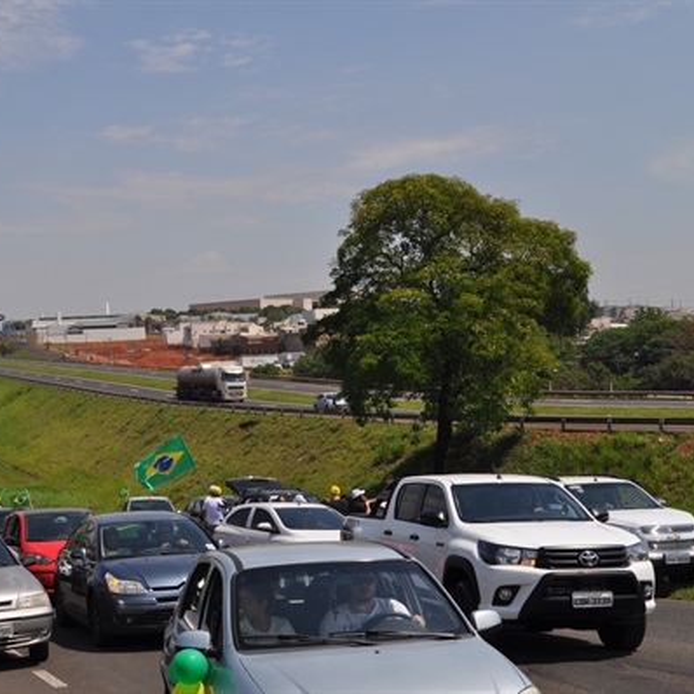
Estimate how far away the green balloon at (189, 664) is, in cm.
606.2
